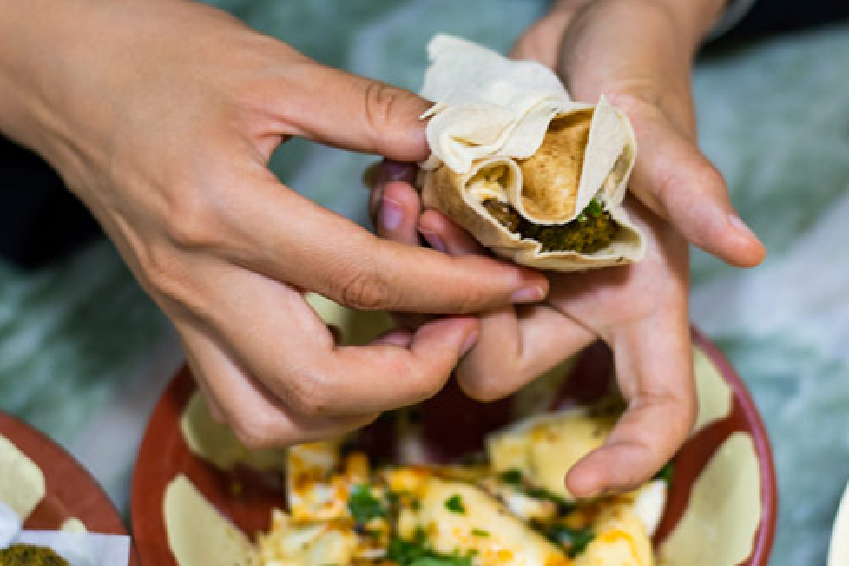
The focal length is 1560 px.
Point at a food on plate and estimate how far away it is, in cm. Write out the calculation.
Position in the image: (462, 565)
Edges: (254, 561), (653, 565)
Span in the image = √((653 - 254)² + (565 - 561)²) = 399 px
Real span ≈ 12.2 cm
Depth = focal length × real span / span in the image = 1560 × 12.2 / 399 = 47.7 cm
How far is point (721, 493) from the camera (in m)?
0.477
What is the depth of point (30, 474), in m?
0.480
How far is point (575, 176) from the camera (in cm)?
44.7
